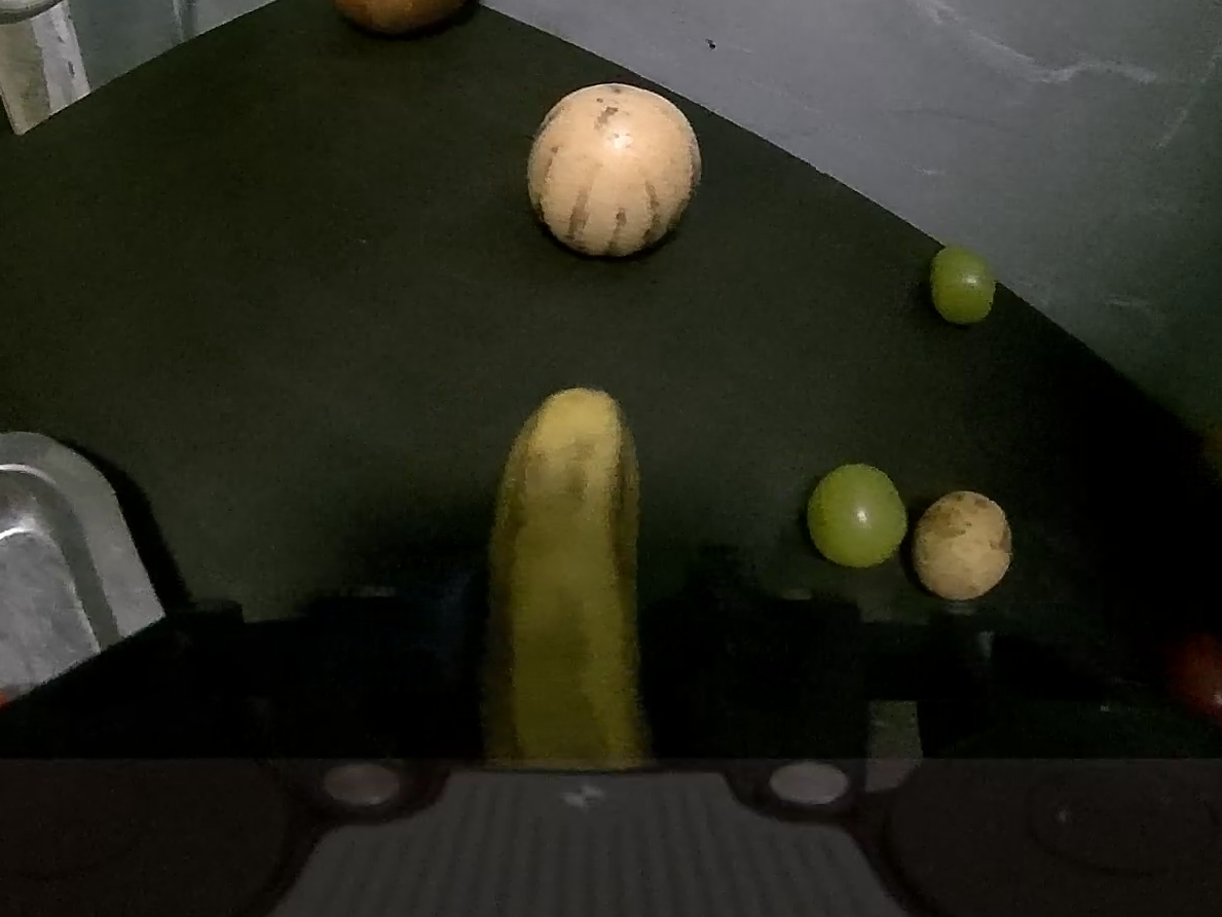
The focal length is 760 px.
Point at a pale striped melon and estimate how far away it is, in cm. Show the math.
Pixel: (615, 170)
Endpoints: (579, 254), (643, 89)
Apparent size = sqrt((643 - 579)**2 + (254 - 89)**2) = 177 px
Actual size ~ 5.2 cm
Distance = focal length * actual size / apparent size = 760 * 5.2 / 177 = 22.3 cm
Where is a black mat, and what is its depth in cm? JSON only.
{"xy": [219, 283], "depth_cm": 20.8}
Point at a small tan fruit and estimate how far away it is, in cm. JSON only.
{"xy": [961, 545], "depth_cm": 16.5}
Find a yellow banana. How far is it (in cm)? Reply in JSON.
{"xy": [568, 581], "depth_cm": 13.1}
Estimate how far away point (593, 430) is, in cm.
15.5
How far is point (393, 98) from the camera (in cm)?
27.3
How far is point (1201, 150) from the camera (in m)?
0.18
